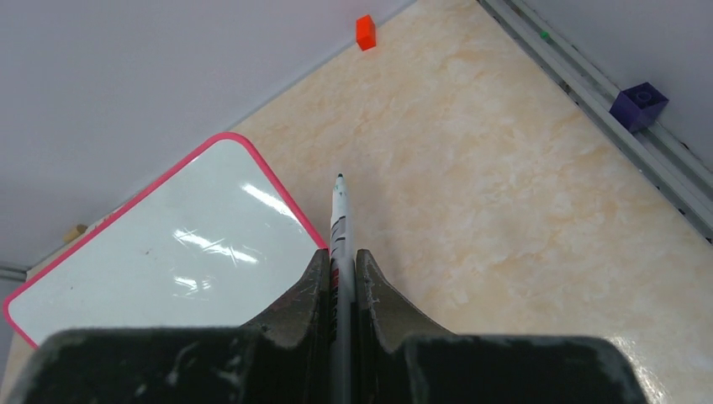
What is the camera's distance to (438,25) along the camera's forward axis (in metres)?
0.548

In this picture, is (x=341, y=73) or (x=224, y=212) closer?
(x=224, y=212)

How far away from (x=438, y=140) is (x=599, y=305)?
0.253m

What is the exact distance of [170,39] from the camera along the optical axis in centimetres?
54.8

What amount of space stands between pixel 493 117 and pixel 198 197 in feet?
1.137

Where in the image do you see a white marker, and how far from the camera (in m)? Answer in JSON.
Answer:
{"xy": [340, 210], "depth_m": 0.160}

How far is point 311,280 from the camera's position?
0.100 m

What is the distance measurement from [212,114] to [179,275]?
0.418 metres

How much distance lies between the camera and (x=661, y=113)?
361 mm

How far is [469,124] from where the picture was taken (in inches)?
18.01

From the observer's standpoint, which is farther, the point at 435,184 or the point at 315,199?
the point at 315,199

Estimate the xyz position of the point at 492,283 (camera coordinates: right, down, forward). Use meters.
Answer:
(0.139, 0.081, 0.373)

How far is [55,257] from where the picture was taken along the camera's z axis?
0.830m

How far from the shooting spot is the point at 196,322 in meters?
0.367

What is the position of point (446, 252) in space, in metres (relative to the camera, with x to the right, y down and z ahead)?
(0.100, 0.054, 0.407)

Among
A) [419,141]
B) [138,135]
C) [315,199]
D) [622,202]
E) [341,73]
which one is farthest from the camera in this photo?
[138,135]

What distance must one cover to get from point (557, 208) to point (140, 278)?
1.390 ft

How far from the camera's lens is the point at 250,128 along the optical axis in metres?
0.663
